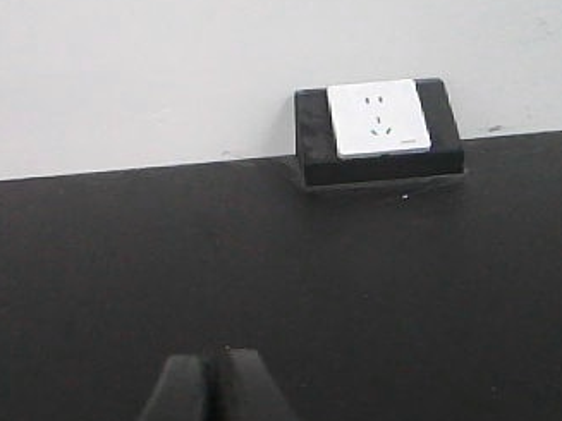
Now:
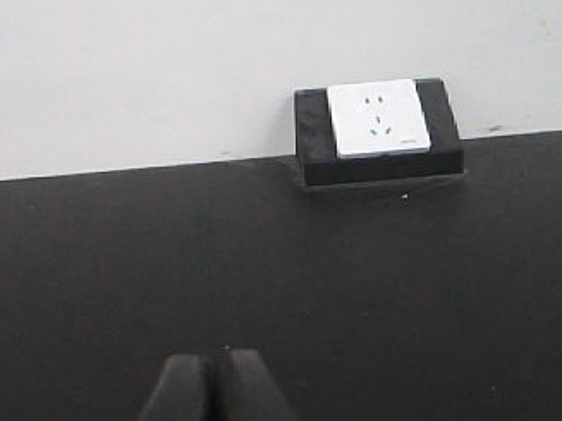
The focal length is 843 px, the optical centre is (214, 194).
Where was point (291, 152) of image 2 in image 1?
[291, 152]
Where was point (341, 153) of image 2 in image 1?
[341, 153]
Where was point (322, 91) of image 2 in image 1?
[322, 92]
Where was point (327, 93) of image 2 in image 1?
[327, 93]
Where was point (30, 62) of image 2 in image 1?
[29, 62]
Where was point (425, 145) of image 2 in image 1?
[425, 145]
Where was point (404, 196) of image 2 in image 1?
[405, 197]
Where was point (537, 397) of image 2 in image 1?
[537, 398]
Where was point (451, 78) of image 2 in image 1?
[451, 78]
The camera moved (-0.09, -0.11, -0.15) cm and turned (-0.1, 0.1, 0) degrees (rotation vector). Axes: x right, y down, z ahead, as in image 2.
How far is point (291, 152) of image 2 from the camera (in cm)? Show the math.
Same point in image 1: (291, 152)
Lens distortion: small
With the camera's turn undone = (291, 152) rotated by (0.1, -0.1, 0) degrees = (290, 151)
Disparity in x = 290 - 291 = -1 px, too small to triangulate
Depth by eye ≈ 85.9 cm
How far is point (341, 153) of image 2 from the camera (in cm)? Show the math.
Same point in image 1: (341, 153)
Lens distortion: small
With the camera's turn undone = (341, 153) rotated by (0.1, -0.1, 0) degrees = (340, 152)
Disparity in x = 340 - 341 = -1 px, too small to triangulate
Depth by eye ≈ 76.9 cm
